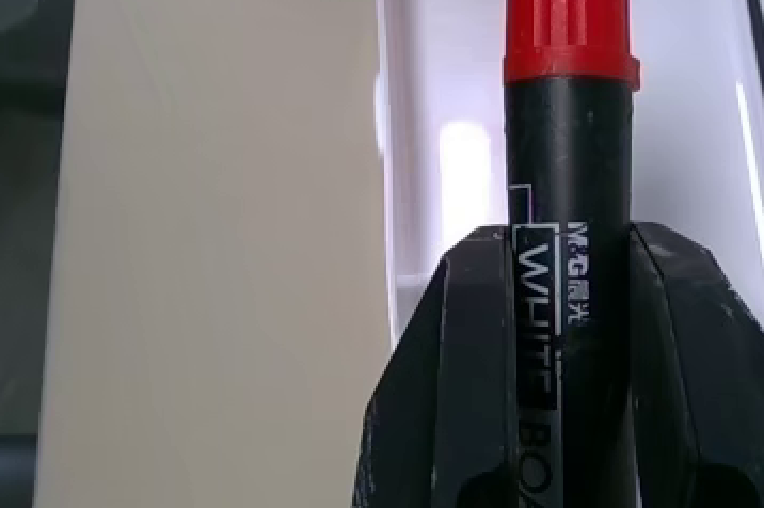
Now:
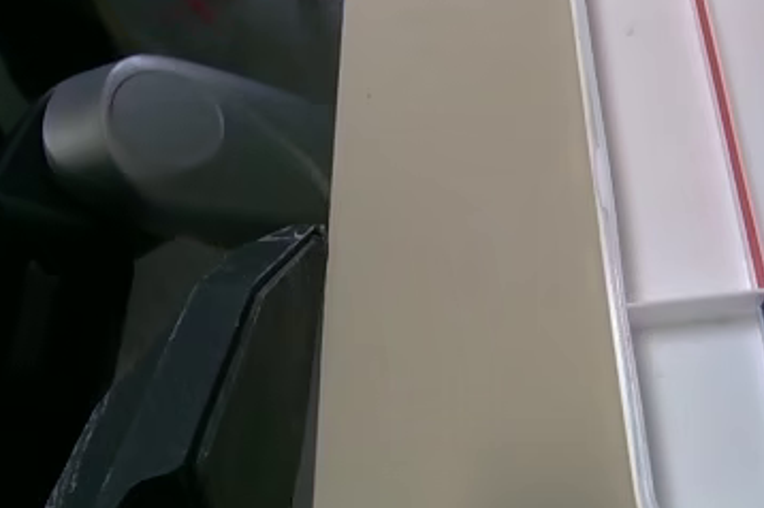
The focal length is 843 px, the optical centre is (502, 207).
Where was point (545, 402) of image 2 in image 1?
[310, 381]
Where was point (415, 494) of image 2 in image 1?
[155, 487]
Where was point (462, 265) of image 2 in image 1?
[223, 210]
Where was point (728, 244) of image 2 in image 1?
hidden
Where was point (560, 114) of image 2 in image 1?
[354, 16]
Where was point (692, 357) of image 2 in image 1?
hidden
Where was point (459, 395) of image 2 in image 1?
[211, 371]
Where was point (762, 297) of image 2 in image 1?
hidden
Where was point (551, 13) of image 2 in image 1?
out of view
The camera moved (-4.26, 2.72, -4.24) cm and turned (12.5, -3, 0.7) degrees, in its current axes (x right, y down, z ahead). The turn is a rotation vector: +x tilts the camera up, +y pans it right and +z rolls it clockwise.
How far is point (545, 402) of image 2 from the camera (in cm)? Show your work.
In image 1: (310, 381)
Lens distortion: small
Corrected for the turn = (310, 381) rotated by (-12.5, 3, -0.7) degrees = (347, 584)
Disparity in x = 347 - 545 = -198 px
Pixels from centre = 347 - 502 = -155 px
Depth = (focal length * move right - pixels from centre * move ahead) / disparity = (843 * (-4.26) - (-155) * (-4.24)) / (-198) = (-3591.18 - 657.2) / (-198) = -4248.38 / (-198) = 21.5 cm
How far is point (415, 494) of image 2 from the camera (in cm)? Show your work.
In image 1: (155, 487)
Lens distortion: small
Corrected for the turn = (155, 487) rotated by (-12.5, 3, -0.7) degrees = (177, 707)
Disparity in x = 177 - 415 = -238 px
Pixels from centre = 177 - 502 = -325 px
Depth = (focal length * move right - pixels from centre * move ahead) / disparity = (843 * (-4.26) - (-325) * (-4.24)) / (-238) = (-3591.18 - 1378) / (-238) = -4969.18 / (-238) = 20.9 cm
